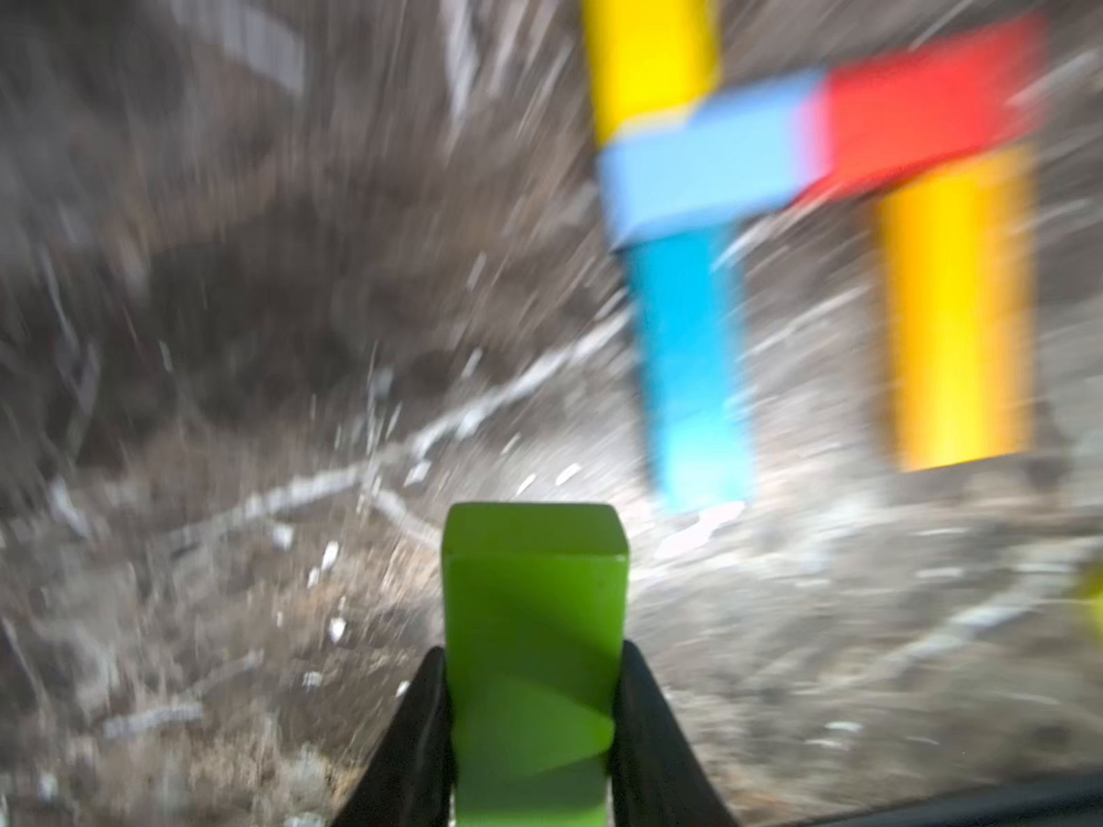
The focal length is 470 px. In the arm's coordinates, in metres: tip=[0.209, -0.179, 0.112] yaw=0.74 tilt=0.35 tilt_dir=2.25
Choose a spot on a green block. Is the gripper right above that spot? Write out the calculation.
Green block: pixel (533, 587)
Where the gripper would land: (521, 663)
Gap right in the image ≈ 0.002 m
Gap up in the image ≈ 0.027 m
Image right, in the arm's axes = (cos(yaw), sin(yaw)) = (cos(0.74), sin(0.74)) = (0.738, 0.674)
Image up, in the arm's axes = (-sin(yaw), cos(yaw)) = (-0.674, 0.738)
Move = gap right × image right + gap up × image up = 0.002 × (0.738, 0.674) + 0.027 × (-0.674, 0.738) = (-0.017, 0.021) m
Target = tip + move = (0.209, -0.179) + (-0.017, 0.021) = (0.192, -0.158) m
Distance to move = √((-0.017)² + 0.021²) = 0.027 m
Lined up (within 0.02 m)? 0.027 ≥ 0.02, so no
